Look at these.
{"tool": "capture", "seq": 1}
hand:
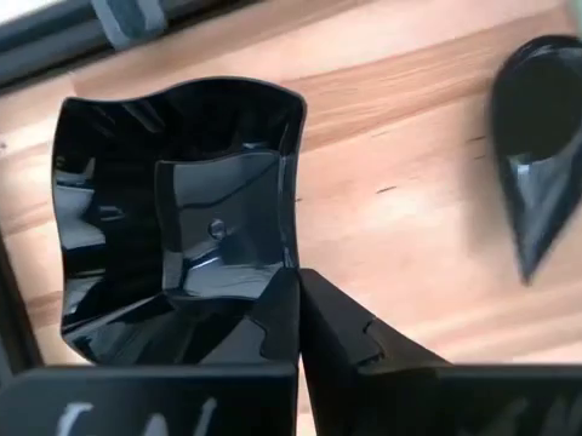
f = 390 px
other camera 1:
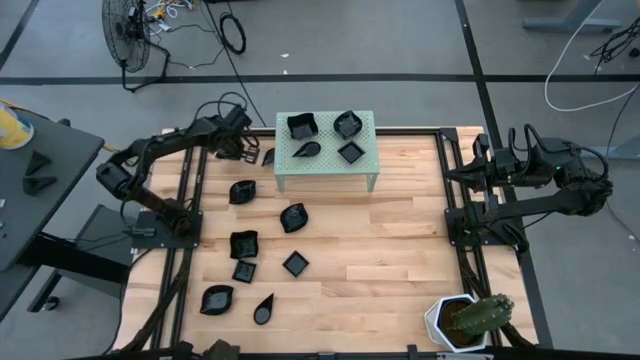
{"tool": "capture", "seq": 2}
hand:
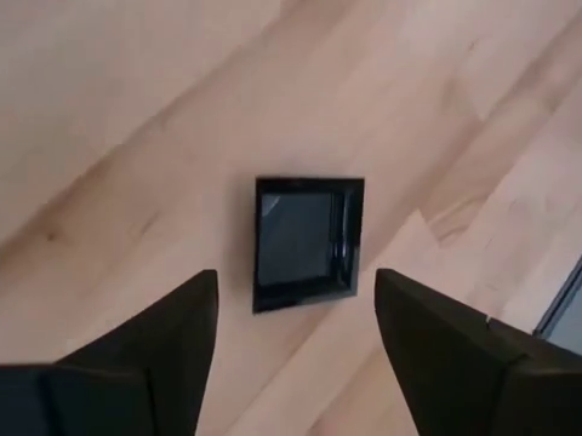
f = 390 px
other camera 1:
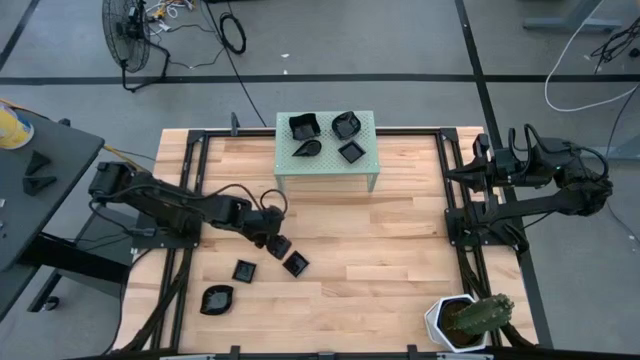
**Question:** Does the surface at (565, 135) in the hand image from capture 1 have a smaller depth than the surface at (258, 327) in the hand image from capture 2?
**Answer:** Yes

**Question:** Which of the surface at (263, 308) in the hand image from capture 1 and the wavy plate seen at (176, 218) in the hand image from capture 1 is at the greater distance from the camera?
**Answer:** The wavy plate seen at (176, 218) in the hand image from capture 1

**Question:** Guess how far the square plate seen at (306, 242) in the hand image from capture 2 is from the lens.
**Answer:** 19.9 centimetres

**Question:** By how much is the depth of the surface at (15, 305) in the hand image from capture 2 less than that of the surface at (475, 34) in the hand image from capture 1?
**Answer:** 3.0 centimetres

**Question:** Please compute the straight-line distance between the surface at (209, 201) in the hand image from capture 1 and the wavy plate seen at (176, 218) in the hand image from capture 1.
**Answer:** 1.5 centimetres

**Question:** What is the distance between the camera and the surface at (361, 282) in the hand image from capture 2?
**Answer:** 23.2 centimetres

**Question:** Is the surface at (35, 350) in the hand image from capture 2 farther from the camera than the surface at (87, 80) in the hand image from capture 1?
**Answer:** No

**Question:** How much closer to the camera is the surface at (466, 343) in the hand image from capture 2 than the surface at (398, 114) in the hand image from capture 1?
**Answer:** 10.0 centimetres

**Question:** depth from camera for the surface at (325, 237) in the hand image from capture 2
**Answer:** 20.6 centimetres

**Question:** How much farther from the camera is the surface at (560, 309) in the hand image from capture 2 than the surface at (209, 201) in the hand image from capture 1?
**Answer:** 22.5 centimetres

